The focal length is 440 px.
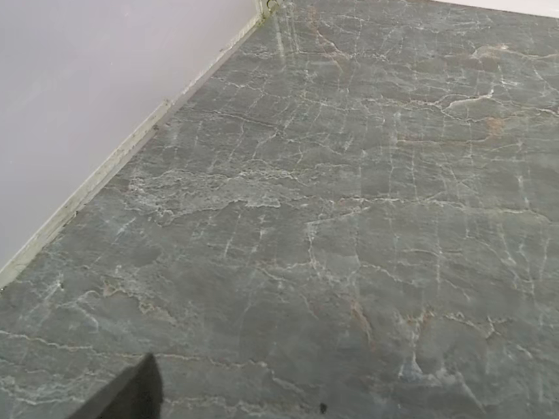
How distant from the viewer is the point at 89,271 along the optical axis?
0.864ft

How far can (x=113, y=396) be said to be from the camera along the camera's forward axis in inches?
3.98

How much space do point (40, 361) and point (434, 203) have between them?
0.204 metres

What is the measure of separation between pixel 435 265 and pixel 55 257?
0.671 ft

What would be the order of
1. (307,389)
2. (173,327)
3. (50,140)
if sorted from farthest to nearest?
1. (50,140)
2. (173,327)
3. (307,389)

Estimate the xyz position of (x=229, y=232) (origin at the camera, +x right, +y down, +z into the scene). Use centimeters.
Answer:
(-2.5, 1.1, 26.0)

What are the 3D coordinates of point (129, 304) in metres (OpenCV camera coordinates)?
(-0.070, 0.041, 0.245)

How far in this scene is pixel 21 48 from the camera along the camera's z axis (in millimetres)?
277

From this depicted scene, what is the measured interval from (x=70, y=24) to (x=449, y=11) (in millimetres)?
298

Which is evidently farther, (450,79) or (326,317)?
(450,79)

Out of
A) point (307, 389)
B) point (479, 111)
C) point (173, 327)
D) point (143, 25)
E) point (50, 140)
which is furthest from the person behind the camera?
point (143, 25)

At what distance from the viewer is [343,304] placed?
0.724 feet

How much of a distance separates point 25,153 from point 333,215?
18.5cm

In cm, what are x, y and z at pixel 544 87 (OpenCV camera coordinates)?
(19.4, -8.2, 28.5)

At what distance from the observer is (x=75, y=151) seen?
1.044 ft

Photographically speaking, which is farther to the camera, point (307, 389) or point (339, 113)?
point (339, 113)

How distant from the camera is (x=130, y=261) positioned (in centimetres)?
26.2

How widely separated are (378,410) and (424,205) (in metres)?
0.105

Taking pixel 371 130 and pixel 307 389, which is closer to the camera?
pixel 307 389

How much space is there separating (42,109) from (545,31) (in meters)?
0.375

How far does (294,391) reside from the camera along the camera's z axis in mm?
202

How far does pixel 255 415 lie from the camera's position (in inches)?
7.88

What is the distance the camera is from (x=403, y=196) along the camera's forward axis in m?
0.251
